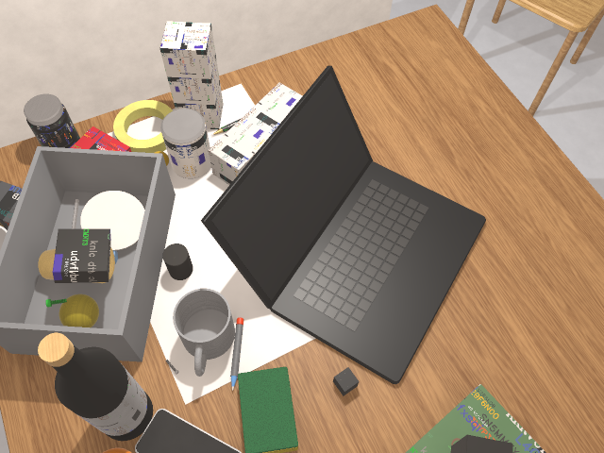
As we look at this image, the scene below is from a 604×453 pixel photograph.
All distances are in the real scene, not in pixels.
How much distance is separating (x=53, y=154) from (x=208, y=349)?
401 mm

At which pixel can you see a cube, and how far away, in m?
(345, 381), 0.851 m

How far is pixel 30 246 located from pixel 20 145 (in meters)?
0.264

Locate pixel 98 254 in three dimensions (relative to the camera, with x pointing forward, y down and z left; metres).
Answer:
(0.840, 0.040, 0.290)

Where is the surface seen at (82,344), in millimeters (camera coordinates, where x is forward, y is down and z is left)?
(830, 167, 309)

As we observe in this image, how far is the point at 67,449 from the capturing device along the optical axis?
2.703 ft

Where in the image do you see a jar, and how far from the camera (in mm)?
[50, 122], 986 mm

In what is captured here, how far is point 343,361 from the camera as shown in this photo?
892mm

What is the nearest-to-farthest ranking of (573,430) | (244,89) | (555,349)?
(573,430)
(555,349)
(244,89)

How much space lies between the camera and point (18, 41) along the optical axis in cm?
112.3

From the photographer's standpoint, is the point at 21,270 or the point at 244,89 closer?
the point at 21,270

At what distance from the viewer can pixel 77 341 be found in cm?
81.6

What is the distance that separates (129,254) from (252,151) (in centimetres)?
26.6

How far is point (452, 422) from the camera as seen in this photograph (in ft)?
2.701

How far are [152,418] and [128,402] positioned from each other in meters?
0.120

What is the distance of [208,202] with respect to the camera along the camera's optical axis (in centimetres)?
102.8

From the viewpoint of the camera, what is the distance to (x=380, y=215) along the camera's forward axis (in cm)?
100.5

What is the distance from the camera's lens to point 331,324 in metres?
0.908

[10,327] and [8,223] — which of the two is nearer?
[10,327]
